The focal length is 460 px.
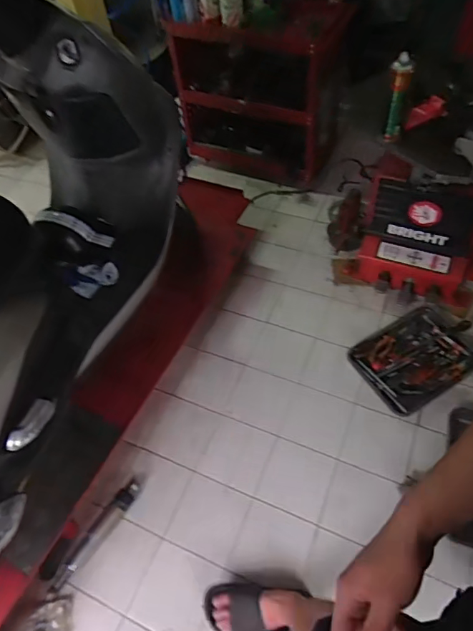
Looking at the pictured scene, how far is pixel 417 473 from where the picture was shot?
1.456 meters

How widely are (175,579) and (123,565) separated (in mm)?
157

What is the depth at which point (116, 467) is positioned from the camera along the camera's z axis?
5.083 ft

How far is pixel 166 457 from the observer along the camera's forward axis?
1572 millimetres

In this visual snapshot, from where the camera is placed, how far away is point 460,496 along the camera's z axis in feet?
1.498

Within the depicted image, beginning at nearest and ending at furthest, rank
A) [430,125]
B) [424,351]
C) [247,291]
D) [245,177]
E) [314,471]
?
[430,125] → [314,471] → [424,351] → [247,291] → [245,177]

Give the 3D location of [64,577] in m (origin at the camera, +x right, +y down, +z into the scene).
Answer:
(-0.482, 0.729, 1.362)

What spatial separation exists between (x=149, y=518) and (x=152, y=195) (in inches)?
39.09

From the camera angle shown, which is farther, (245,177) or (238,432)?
(245,177)

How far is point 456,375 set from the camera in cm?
164.1

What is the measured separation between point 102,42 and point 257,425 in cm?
121.4

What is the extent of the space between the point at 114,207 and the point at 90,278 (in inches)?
11.71

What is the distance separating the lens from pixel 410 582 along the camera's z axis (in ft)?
1.432

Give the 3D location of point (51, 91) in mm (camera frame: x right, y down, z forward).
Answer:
(-435, -526, 1062)

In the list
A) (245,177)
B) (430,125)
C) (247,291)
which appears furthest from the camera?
(245,177)

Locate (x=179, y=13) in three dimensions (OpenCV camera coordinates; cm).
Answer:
(-23.4, -124.8, 184.4)

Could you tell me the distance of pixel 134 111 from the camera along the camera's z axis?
1151 mm

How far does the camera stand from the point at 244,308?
6.301ft

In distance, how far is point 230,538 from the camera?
4.646ft

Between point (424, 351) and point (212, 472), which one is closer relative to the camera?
point (212, 472)

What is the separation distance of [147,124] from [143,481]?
1080mm

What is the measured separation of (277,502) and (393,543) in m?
1.063

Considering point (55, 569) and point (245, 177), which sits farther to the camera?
point (245, 177)
